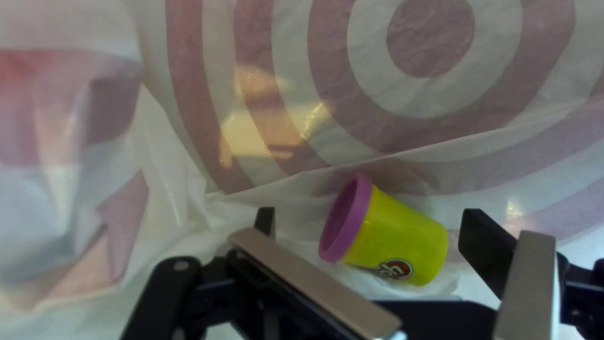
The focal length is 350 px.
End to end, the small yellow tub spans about 0.07 meters.
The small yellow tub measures 0.04 meters across.
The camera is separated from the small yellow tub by 0.18 meters.
